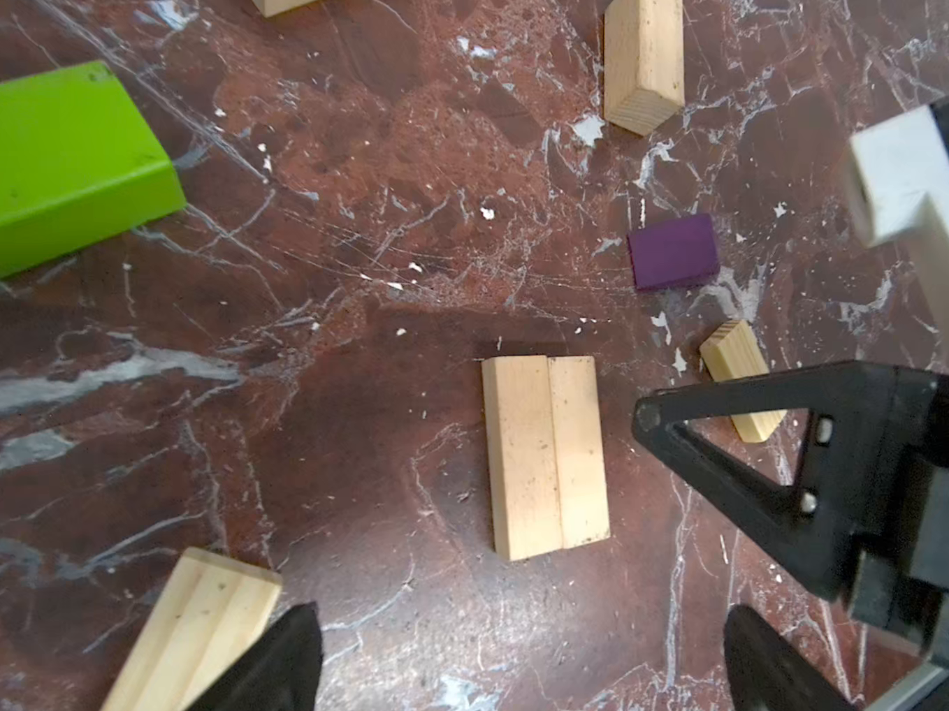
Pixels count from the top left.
After trading the spots of the green block at [10, 172] and the short purple block at [671, 248], which way would the short purple block at [671, 248] have moved in the picture, left or right?
(A) left (B) right
-> (A)
From the camera's view, the space between the short purple block at [671, 248] and the green block at [10, 172] lies on which side of the short purple block at [671, 248], left or right?
(A) right (B) left
-> (B)
If a right-to-left scan line sweeps across the photo, does it pass the gripper after or before the pale block at [643, 17]?
(A) after (B) before
-> (A)
